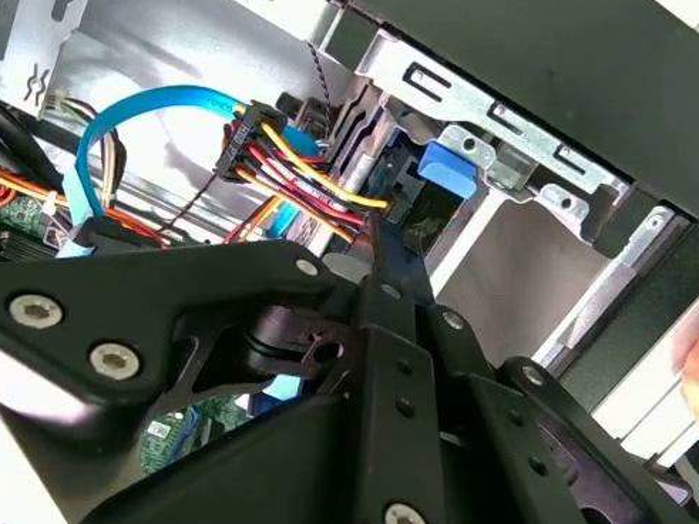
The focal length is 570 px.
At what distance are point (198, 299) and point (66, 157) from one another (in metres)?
0.258

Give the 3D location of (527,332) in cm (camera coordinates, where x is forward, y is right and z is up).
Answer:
(22.8, 7.2, -2.9)

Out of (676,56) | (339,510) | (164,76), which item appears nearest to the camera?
(339,510)

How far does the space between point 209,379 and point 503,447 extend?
54 mm

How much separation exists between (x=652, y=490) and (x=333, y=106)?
9.03 inches

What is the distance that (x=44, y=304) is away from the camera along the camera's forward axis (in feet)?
0.236

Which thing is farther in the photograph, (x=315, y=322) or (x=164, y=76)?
(x=164, y=76)

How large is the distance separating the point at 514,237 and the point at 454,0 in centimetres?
16.0

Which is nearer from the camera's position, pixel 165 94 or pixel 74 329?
pixel 74 329

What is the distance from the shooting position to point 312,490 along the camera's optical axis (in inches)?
2.77

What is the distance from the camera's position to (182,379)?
0.315 feet

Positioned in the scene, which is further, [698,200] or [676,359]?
[676,359]

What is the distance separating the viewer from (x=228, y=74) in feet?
0.986

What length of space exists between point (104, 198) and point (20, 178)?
4.2cm

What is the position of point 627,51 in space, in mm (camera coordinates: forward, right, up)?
(139, 67, 51)

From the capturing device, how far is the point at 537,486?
0.253ft

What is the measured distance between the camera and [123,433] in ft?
0.227

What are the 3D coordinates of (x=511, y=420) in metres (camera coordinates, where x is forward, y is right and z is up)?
(0.091, 0.027, -0.026)

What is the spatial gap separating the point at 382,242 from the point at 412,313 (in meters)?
0.030

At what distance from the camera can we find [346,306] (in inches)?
4.66

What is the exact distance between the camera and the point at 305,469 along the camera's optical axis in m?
0.073

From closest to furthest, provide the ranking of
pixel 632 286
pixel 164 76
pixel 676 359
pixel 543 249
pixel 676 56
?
pixel 676 56
pixel 632 286
pixel 543 249
pixel 164 76
pixel 676 359

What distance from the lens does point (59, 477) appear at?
64mm
